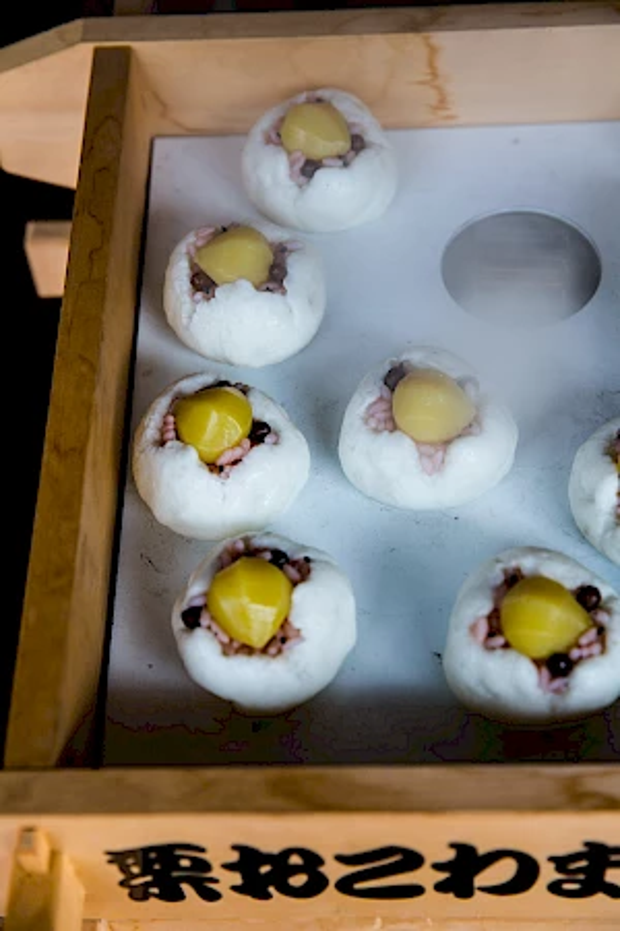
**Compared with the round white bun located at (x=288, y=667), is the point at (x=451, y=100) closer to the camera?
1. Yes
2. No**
2

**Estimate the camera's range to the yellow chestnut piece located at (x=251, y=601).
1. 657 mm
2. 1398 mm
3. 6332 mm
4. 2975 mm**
1

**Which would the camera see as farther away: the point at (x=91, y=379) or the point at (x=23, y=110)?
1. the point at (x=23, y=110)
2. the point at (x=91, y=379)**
1

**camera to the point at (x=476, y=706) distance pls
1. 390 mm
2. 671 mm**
2

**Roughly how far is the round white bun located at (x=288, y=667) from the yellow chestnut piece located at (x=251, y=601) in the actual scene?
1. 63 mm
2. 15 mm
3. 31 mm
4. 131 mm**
3

